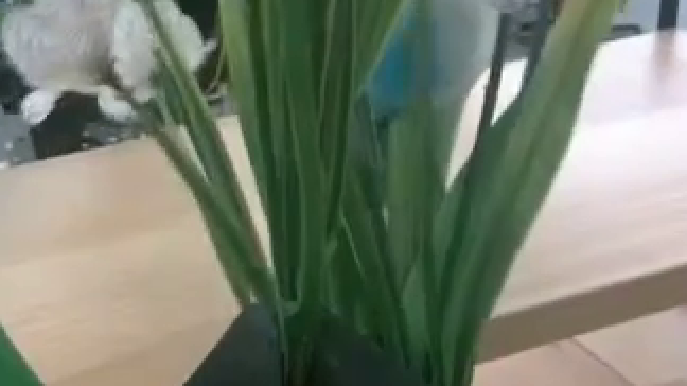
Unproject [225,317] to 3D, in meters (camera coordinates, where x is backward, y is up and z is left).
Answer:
(-0.168, -0.031, 0.029)

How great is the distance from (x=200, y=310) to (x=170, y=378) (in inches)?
1.09

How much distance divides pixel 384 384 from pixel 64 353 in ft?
0.36

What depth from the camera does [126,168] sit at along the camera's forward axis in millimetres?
279

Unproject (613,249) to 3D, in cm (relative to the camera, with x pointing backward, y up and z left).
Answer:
(-19.1, -1.5, -6.8)

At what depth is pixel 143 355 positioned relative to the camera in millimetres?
155

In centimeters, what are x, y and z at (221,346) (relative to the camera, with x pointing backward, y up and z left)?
(-8.6, -2.0, 1.6)

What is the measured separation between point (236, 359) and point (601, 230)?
0.14 m

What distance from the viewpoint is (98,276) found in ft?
0.63

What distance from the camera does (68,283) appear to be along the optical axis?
0.619 feet

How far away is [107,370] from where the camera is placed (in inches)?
5.93

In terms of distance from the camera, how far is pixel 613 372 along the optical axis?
371mm

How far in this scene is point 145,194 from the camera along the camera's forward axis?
249mm

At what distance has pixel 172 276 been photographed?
7.47 inches

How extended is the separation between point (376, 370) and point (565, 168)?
0.573 feet

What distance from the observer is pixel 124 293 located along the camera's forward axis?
182 mm
